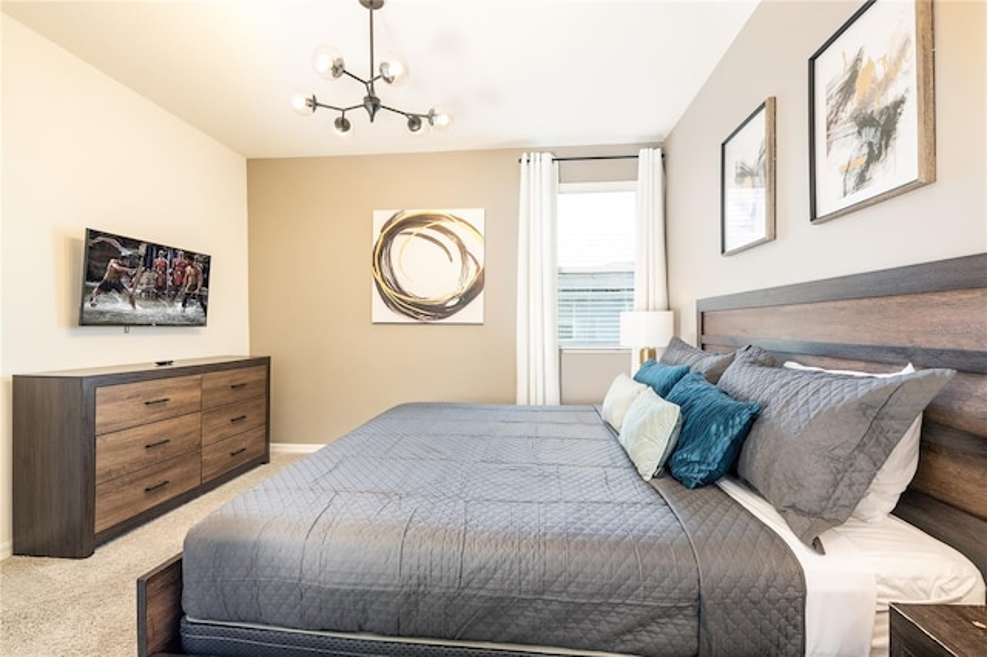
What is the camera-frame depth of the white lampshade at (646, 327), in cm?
291.0
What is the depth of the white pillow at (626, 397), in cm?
207.2
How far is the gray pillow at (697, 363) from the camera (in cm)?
199.8
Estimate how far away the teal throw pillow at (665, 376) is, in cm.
192.7
